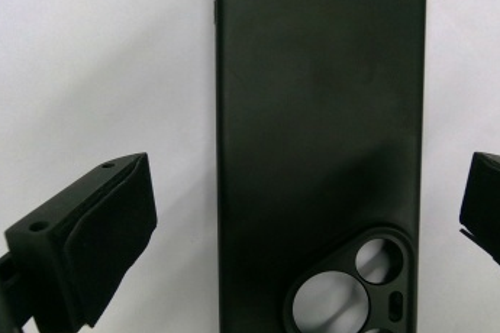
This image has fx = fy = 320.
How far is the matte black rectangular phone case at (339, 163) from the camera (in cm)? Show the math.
Real size ≈ 7.6 cm
Edge pixels: (219, 163), (419, 163)
Size in the image = 419 - 219 = 200 px
Depth = focal length × real size / size in the image = 320 × 7.6 / 200 = 12.2 cm
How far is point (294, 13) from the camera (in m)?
0.113
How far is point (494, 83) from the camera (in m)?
0.130
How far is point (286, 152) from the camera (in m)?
0.116
